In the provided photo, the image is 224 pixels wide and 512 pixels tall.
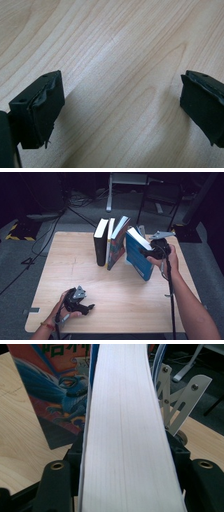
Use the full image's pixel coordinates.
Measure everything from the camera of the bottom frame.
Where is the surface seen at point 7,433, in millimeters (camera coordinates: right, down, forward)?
(-219, 11, 312)

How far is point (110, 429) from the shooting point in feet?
0.260

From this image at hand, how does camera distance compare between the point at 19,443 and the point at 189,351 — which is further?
the point at 189,351

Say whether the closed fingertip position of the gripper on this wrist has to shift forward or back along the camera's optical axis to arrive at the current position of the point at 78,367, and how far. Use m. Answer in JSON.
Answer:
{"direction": "forward", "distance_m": 0.072}

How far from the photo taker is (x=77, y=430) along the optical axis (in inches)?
11.56

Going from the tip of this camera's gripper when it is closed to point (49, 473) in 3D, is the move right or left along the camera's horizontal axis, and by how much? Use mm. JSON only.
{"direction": "left", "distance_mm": 34}

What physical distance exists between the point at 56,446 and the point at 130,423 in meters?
0.255

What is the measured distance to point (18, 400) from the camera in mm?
364

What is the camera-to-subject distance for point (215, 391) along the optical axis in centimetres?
154.6

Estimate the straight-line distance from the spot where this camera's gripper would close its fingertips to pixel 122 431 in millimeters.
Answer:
35

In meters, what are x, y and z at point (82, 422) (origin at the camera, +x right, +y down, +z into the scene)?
(-0.054, -0.011, 0.280)

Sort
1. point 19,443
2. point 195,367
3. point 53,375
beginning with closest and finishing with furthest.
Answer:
1. point 53,375
2. point 19,443
3. point 195,367

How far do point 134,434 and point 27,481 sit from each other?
0.264m

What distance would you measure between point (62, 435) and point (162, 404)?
0.661ft

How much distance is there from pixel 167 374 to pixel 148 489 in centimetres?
23.8

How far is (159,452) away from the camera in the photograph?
72mm

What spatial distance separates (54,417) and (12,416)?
0.169m

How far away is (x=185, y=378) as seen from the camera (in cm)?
160.1

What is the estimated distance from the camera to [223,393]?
5.059 ft

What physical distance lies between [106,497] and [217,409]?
1.657 metres

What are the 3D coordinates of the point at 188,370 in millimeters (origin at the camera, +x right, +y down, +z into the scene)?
(836, -623, 1666)

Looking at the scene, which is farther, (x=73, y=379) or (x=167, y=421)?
(x=167, y=421)

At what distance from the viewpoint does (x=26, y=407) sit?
1.164 feet

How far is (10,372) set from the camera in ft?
1.353

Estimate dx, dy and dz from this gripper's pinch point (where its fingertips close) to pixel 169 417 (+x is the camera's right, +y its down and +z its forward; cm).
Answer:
(10.7, -3.0, 18.9)

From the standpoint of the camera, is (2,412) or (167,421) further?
(2,412)

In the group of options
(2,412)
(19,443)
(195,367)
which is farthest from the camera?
(195,367)
